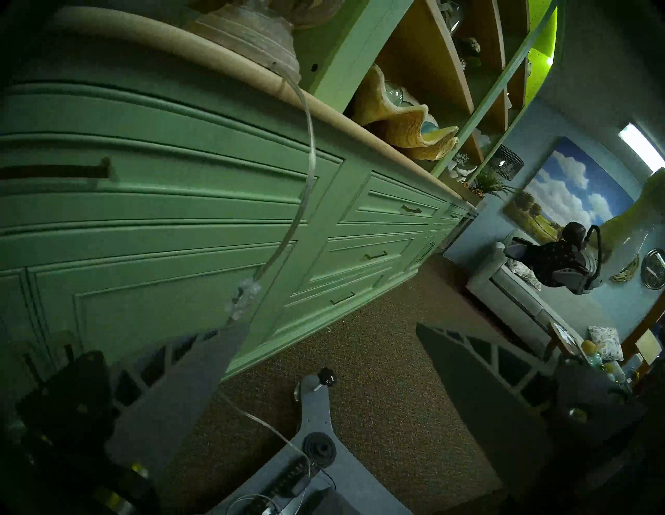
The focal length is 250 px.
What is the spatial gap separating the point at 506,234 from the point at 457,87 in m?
2.784

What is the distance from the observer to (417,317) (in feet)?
5.550

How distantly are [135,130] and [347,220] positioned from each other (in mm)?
451

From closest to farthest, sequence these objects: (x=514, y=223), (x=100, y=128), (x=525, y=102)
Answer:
(x=100, y=128), (x=525, y=102), (x=514, y=223)

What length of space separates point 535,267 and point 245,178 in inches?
19.36

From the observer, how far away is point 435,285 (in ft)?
7.699

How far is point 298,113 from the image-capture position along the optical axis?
0.288m

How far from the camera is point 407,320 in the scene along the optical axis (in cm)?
159.3

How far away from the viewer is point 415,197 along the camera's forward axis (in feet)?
2.638

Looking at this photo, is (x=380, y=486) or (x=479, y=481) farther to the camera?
(x=479, y=481)

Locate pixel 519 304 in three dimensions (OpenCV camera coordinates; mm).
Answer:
(1833, 446, 2268)

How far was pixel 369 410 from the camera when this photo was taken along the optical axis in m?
0.928

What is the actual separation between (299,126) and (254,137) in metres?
0.063

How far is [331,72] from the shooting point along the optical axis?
1.406 ft

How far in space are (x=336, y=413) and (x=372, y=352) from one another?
0.395 m

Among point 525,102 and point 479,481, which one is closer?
point 479,481

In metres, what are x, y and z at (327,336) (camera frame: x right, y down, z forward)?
(-0.015, 0.351, 1.123)

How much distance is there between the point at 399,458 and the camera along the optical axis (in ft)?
2.695

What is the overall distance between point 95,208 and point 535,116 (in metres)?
4.024

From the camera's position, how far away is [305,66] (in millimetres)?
460

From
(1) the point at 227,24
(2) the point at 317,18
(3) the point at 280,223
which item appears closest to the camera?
(1) the point at 227,24

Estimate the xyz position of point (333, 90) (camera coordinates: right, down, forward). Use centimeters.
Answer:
(0.3, -32.8, 46.1)

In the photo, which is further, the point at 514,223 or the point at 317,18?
the point at 514,223
